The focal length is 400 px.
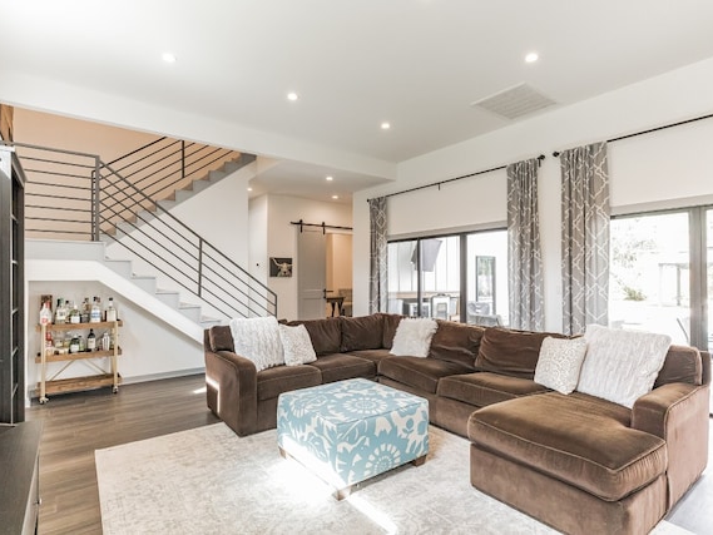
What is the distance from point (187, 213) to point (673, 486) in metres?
5.87

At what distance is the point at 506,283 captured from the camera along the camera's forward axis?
17.0ft

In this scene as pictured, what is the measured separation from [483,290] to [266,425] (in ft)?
11.5

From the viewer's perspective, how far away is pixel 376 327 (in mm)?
5090

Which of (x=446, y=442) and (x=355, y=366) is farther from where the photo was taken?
(x=355, y=366)

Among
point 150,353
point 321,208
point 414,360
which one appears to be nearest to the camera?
point 414,360

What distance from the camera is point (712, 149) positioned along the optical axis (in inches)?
140

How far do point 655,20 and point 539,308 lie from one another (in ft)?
9.41

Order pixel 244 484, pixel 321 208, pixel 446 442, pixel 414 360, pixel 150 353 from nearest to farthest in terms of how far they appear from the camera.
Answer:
pixel 244 484
pixel 446 442
pixel 414 360
pixel 150 353
pixel 321 208

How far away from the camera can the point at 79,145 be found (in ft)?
18.9

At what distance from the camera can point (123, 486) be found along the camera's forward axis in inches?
100

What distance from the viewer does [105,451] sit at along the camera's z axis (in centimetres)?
307

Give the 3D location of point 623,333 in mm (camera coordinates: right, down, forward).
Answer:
(1964, 489, 2964)

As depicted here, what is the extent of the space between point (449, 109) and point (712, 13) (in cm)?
227

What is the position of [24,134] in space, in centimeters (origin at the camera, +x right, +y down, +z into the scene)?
(-446, -178, 539)

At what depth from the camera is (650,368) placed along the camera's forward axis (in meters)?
2.69

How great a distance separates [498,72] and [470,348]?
265 cm

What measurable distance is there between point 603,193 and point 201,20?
405 centimetres

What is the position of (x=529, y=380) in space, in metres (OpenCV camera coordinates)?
(1.45, 0.95, 3.39)

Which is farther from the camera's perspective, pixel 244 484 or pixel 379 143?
pixel 379 143

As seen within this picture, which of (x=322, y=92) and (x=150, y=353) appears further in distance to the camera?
(x=150, y=353)

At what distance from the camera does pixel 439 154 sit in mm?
6053

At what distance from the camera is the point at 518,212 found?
493cm
